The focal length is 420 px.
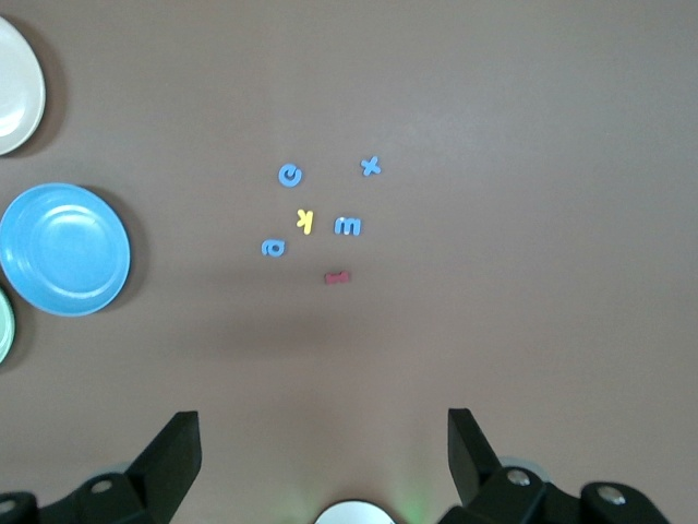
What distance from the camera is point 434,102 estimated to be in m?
0.59

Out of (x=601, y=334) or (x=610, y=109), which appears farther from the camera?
(x=601, y=334)

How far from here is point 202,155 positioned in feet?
2.01

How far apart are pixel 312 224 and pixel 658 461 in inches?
26.53

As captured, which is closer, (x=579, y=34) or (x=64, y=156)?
(x=579, y=34)

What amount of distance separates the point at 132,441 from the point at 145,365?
0.14 meters

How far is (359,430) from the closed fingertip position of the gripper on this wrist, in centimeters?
56.3

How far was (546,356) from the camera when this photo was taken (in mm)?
653

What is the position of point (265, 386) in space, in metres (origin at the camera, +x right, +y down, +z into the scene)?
(-0.138, 0.198, 0.676)

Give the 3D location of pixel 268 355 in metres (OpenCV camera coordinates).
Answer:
(-0.130, 0.144, 0.666)

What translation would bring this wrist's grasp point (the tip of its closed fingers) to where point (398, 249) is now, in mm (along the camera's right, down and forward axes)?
(81, -81, 466)

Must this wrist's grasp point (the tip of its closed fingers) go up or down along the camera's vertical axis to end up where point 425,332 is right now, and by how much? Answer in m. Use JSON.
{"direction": "down", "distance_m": 0.046}

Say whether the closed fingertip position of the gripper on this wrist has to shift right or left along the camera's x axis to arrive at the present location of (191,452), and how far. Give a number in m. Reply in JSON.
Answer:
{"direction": "left", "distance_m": 0.043}

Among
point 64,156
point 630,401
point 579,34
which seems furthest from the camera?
point 630,401

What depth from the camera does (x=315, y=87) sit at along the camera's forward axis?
59.2cm

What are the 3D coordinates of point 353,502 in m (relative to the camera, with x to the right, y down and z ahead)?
(0.004, 0.395, 0.693)

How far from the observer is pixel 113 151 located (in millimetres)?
616

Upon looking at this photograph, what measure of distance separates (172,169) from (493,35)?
1.613ft

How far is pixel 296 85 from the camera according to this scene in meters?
0.59

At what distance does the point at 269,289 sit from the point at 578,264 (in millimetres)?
465

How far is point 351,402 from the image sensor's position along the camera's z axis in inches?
26.62

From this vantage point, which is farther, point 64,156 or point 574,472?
point 574,472

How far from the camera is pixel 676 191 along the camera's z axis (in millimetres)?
602

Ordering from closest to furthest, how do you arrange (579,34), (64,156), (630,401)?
(579,34) → (64,156) → (630,401)

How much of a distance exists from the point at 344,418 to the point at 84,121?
598 millimetres

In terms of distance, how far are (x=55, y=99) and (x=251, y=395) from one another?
0.53m

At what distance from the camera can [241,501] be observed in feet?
2.35
